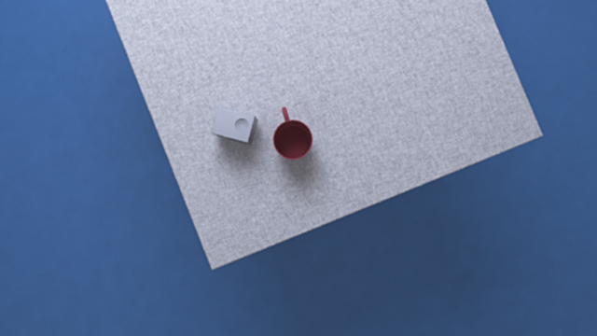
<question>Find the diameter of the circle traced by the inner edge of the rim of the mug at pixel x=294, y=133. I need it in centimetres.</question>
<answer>roughly 7.7 cm</answer>
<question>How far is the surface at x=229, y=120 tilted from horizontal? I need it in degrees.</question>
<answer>roughly 0°</answer>
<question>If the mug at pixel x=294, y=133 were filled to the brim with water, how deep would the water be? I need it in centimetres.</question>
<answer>roughly 6.8 cm</answer>
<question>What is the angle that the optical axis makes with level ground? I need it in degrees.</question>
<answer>roughly 88°</answer>
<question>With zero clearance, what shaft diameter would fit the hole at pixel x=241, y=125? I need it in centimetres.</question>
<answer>roughly 2.9 cm</answer>
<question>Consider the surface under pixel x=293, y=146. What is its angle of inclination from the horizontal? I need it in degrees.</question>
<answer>roughly 0°</answer>
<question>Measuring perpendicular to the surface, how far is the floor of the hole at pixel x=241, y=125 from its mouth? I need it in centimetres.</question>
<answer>roughly 0.6 cm</answer>
